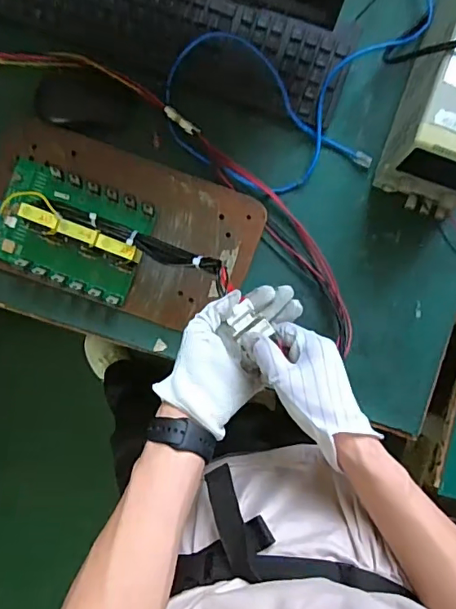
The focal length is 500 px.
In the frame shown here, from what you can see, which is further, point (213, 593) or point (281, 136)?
point (281, 136)

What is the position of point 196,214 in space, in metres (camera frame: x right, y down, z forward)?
(-0.039, -0.112, 0.636)

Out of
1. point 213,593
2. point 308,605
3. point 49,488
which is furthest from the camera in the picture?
point 49,488

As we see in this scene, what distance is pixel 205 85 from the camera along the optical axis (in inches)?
24.95

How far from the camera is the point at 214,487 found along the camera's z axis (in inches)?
17.44

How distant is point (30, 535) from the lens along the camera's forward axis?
4.627ft

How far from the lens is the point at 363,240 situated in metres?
0.646

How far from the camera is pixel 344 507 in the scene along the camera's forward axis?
0.442 meters

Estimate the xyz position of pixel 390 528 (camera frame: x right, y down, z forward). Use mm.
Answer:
(131, 181, 395)

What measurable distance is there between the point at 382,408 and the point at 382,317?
115mm

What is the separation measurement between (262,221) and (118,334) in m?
0.230

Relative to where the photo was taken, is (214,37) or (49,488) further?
(49,488)

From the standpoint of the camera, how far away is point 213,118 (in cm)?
64.6

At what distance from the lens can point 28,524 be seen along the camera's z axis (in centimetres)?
141.6

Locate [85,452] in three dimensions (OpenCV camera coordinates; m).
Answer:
(-0.435, 0.453, 1.522)

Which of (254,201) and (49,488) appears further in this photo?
(49,488)

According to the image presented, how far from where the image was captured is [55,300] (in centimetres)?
63.6

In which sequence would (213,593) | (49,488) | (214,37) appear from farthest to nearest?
(49,488) → (214,37) → (213,593)

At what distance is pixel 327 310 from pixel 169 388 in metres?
0.249

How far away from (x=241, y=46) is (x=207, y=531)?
0.539m

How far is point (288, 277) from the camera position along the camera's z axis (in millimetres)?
635

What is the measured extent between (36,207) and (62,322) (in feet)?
0.476

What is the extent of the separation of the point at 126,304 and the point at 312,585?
394 mm
